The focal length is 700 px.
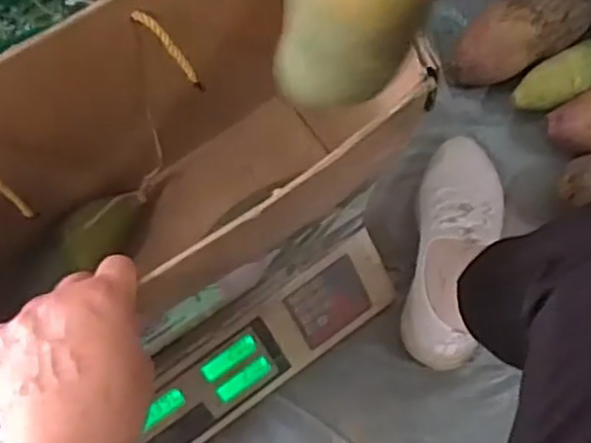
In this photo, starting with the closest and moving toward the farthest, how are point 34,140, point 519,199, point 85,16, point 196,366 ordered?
1. point 85,16
2. point 34,140
3. point 196,366
4. point 519,199

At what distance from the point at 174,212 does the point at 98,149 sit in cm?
11.7

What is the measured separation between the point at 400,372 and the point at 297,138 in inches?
10.40

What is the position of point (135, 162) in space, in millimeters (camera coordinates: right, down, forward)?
(-135, -48, 600)

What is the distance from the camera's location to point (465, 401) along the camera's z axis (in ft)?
2.349

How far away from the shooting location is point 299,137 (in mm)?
657

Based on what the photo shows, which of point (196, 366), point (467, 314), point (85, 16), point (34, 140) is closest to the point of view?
point (85, 16)

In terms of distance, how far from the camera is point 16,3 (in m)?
0.685

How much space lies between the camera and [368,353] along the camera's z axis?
719 millimetres

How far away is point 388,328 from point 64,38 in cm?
44.2

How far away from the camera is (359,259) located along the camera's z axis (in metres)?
0.683

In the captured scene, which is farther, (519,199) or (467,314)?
(519,199)

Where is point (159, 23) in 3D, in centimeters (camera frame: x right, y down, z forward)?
(-8.6, -12.5, 45.5)

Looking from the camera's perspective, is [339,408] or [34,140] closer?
[34,140]

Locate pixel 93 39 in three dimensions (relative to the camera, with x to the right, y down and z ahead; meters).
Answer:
(-0.124, -0.110, 0.439)

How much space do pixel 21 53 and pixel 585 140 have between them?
1.838ft

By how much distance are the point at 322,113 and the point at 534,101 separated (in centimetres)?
26.5

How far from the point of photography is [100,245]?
23.38 inches

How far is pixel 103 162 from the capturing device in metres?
0.578

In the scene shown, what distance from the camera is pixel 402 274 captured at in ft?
2.421

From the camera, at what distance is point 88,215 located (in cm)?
58.4

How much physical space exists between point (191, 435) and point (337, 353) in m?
0.168

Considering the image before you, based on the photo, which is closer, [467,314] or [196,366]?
[467,314]
